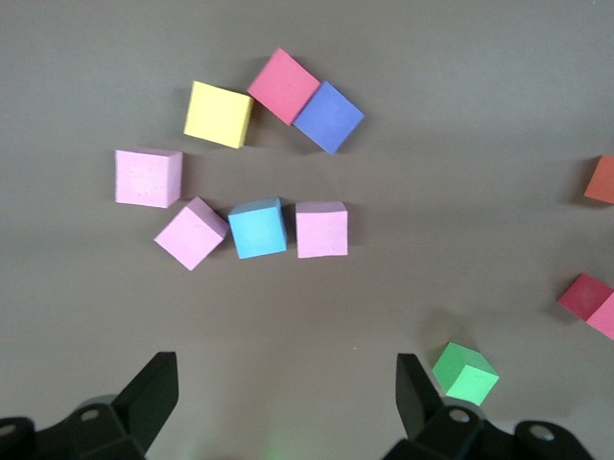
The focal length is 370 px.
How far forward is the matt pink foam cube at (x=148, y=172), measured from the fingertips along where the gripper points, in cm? Looks like 29 cm.
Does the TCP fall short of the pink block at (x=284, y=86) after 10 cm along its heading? yes
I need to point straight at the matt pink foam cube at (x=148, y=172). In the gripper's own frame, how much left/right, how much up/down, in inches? It's 7 in to the left and 4 in up.
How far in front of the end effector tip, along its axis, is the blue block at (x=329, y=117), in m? 0.28 m from the fingertips.
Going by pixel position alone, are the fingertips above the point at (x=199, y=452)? Yes.
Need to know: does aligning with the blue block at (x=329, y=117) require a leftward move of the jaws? no
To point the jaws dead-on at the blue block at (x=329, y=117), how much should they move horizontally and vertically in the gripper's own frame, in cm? In the gripper's frame, pointing the fingers straight at the blue block at (x=329, y=117) calls for a shift of 3 cm to the right and 17 cm up.
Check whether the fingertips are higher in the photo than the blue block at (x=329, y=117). No.
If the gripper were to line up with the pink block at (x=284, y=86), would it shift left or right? Left.
